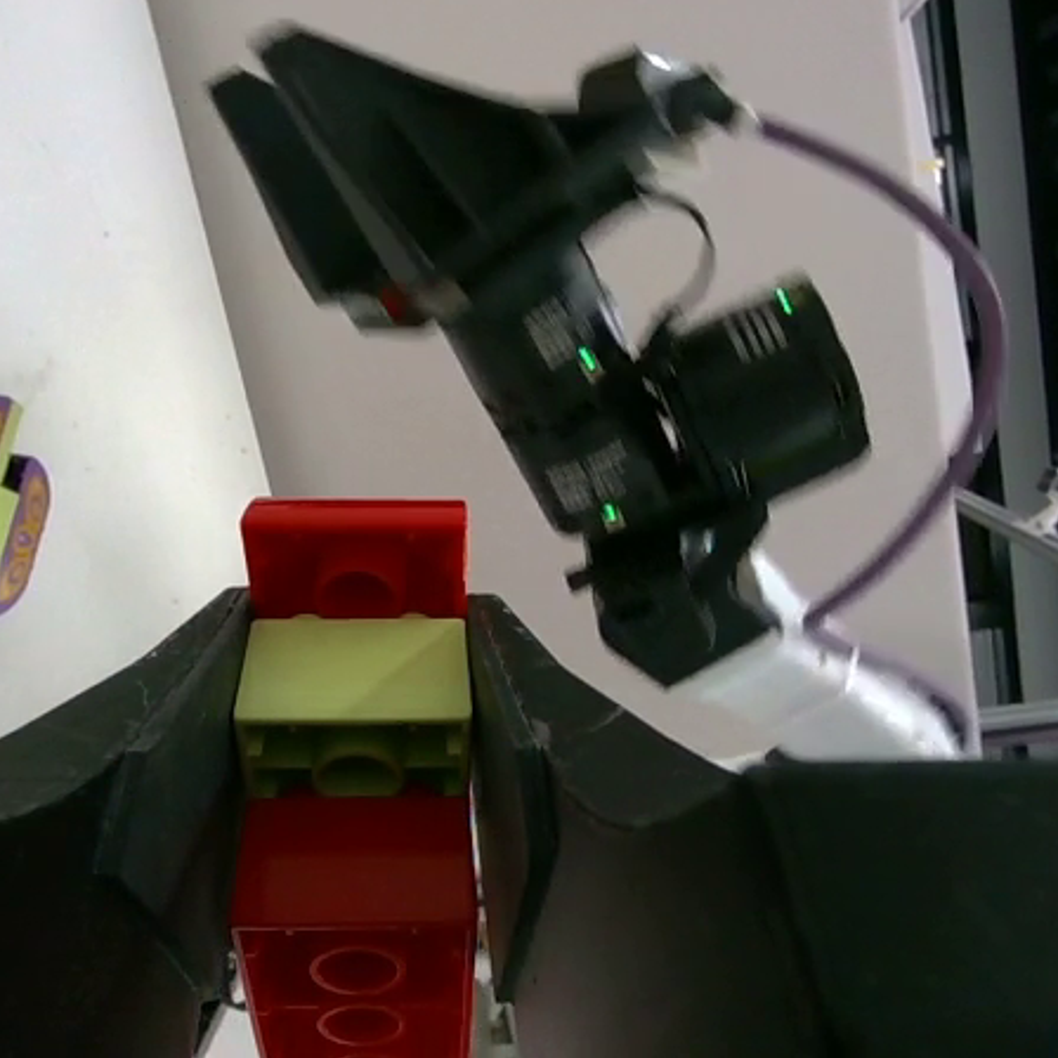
the red lego at pixel (324,556) - width (cm): 1.7
the red lego at pixel (324,556) len (cm): 3.2
the red lego at pixel (324,556) z-depth (cm): 13.5
